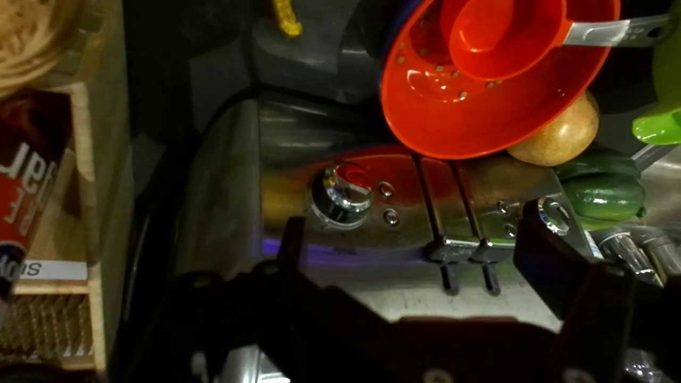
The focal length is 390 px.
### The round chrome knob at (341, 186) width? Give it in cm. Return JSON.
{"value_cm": 3.4}

